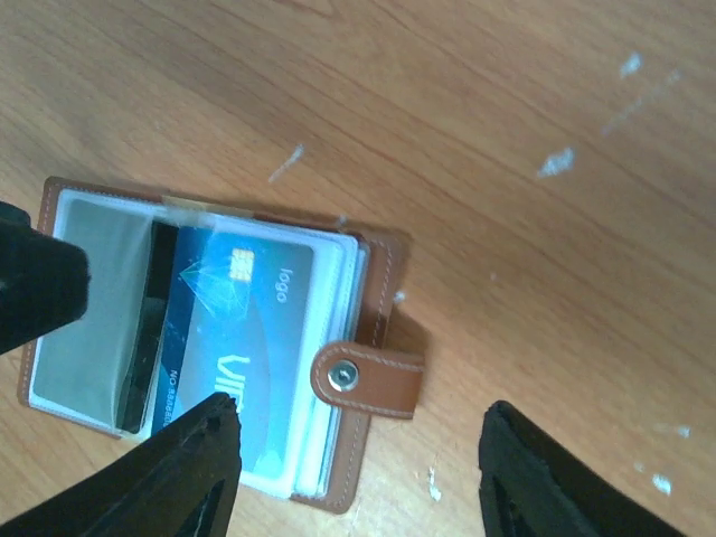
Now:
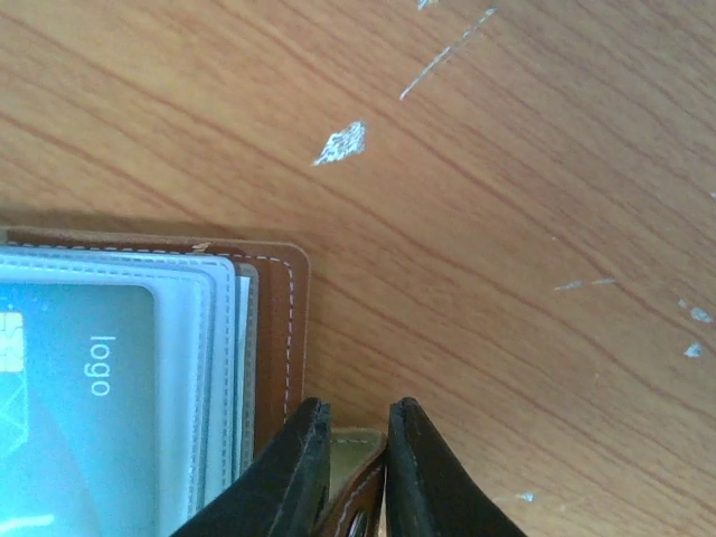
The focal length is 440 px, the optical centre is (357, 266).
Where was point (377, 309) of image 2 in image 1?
[573, 273]
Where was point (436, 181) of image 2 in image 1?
[624, 189]
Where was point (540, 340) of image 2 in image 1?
[705, 311]
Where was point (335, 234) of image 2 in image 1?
[547, 220]
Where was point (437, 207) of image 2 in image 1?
[624, 207]
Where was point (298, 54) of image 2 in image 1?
[533, 108]
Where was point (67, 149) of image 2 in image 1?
[392, 163]
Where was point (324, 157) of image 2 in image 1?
[545, 171]
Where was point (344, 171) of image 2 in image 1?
[557, 181]
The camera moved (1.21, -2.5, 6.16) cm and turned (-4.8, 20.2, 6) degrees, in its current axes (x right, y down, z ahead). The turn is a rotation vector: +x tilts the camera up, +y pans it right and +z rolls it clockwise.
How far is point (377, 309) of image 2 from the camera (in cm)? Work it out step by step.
Same point in image 1: (573, 273)
Lens distortion: small
Corrected for the turn = (573, 273) rotated by (4.8, -20.2, -6) degrees = (401, 224)
Disparity in y = 224 - 309 = -85 px
Pixels from centre = 224 - 266 = -42 px
Depth = (focal length * move down - pixels from centre * move ahead) / disparity = (440 * (-2.5) - (-42) * 6.16) / (-85) = (-1100 - (-258.72)) / (-85) = -841.28 / (-85) = 9.9 cm
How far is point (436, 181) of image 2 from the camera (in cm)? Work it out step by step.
Same point in image 1: (624, 189)
Lens distortion: small
Corrected for the turn = (624, 189) rotated by (4.8, -20.2, -6) degrees = (436, 145)
Disparity in y = 145 - 181 = -36 px
Pixels from centre = 145 - 266 = -121 px
Depth = (focal length * move down - pixels from centre * move ahead) / disparity = (440 * (-2.5) - (-121) * 6.16) / (-36) = (-1100 - (-745.36)) / (-36) = -354.64 / (-36) = 9.9 cm
